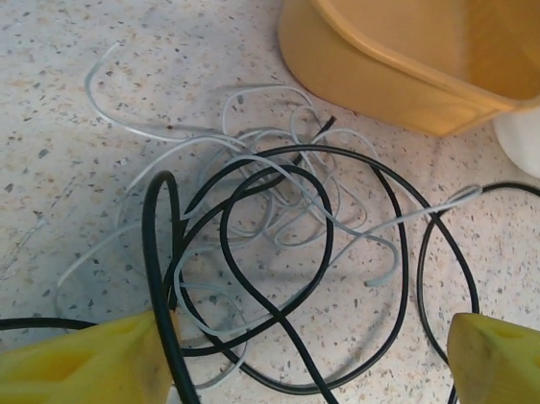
### wrist cam: the orange bin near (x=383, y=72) above or below the jaws' center line, how far
In inches, please.
up 1.8 in

### How far away does the orange bin sit from the point where this was shot in inches?
approximately 6.9 in

### Say whether the arm needs to shift left or right to align with the orange bin.
right

